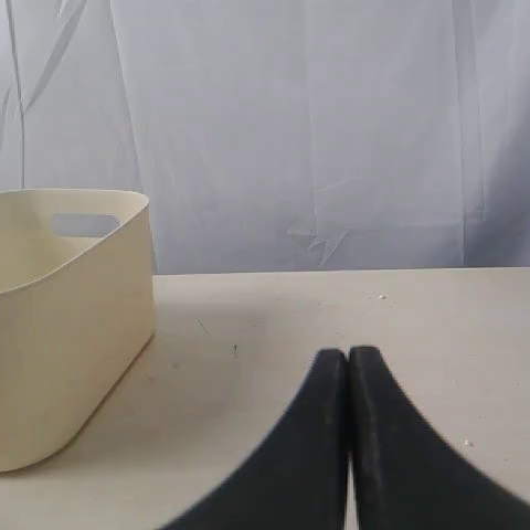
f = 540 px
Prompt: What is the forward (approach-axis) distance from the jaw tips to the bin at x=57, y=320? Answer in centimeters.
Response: 23.2 cm.

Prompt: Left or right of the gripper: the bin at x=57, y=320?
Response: Left.

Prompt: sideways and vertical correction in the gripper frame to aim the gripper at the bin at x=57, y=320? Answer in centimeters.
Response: Left 19.2 cm, then down 10.6 cm.

